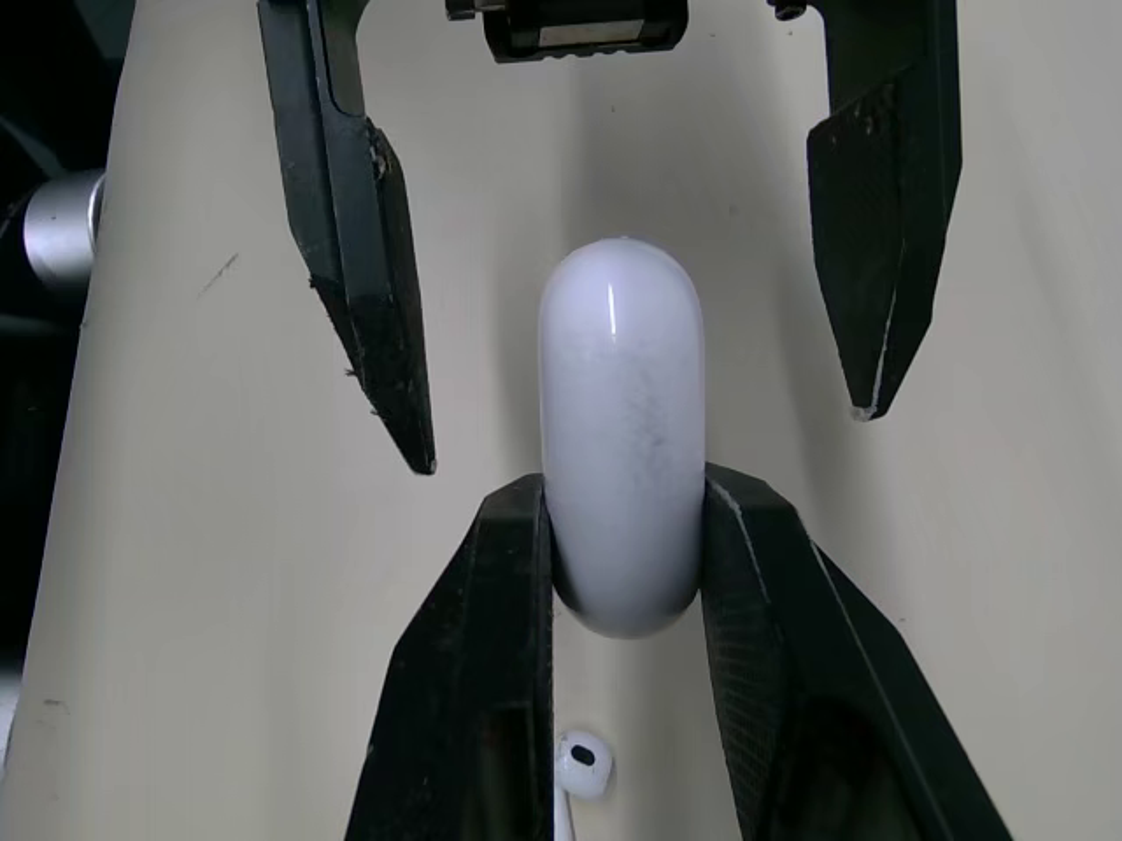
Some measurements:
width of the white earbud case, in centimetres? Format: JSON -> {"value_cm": 2.0}
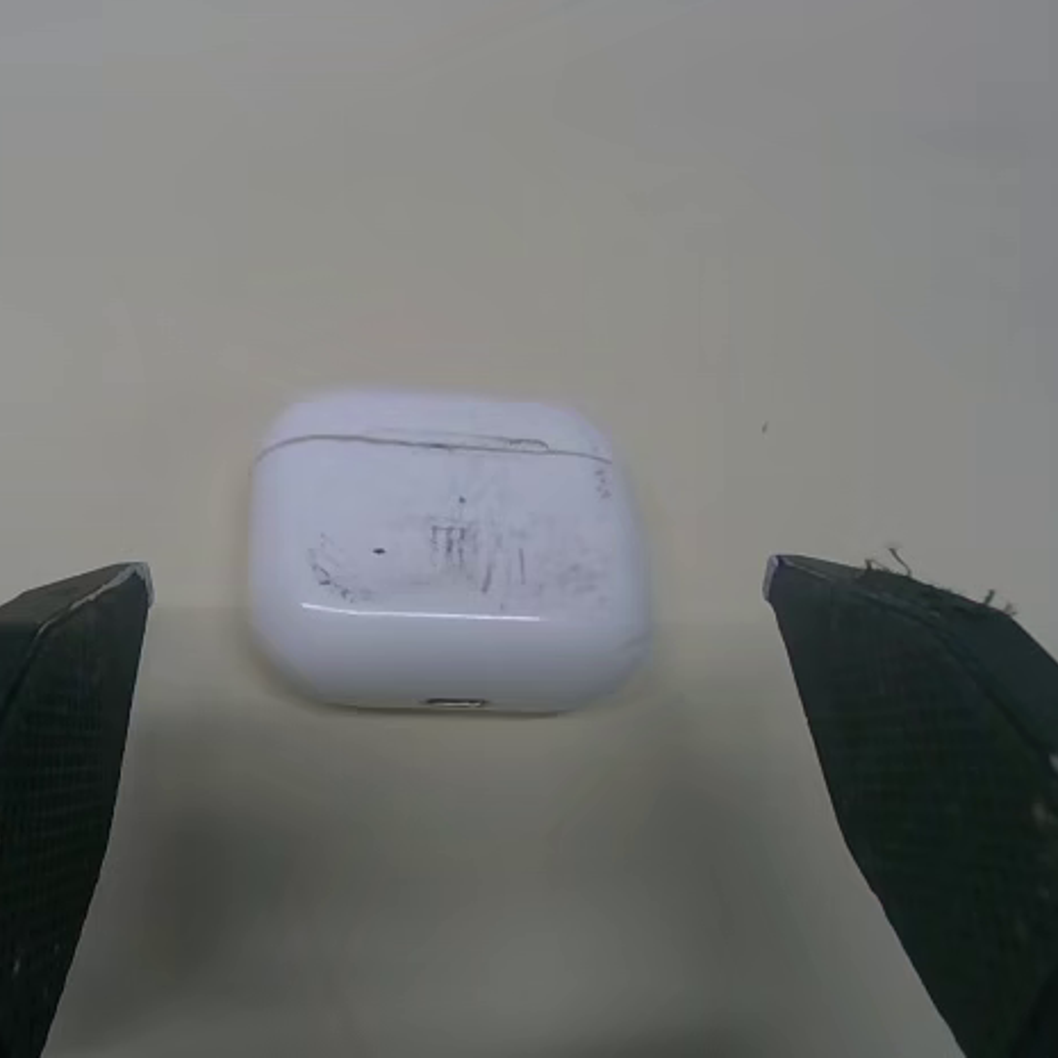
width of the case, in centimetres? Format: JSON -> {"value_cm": 4.8}
